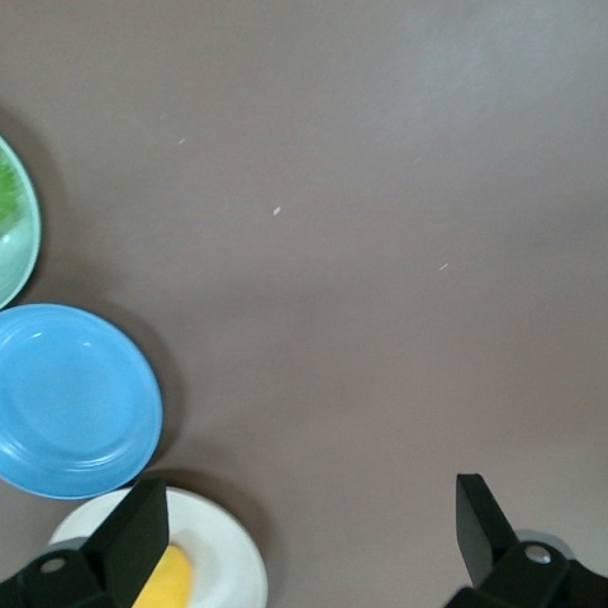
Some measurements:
Along the line the hand is pointing, how far ahead of the fingertips does the lemon seen at x=172, y=580 lie?
0.284 m
Q: lateral offset of the lemon seen at x=172, y=580 from the end effector's fingertips.
Left: 0.154 m
In the wrist cam, what up/down offset separates the end effector's pointing axis from the lemon seen at x=172, y=580?
Down: 0.242 m
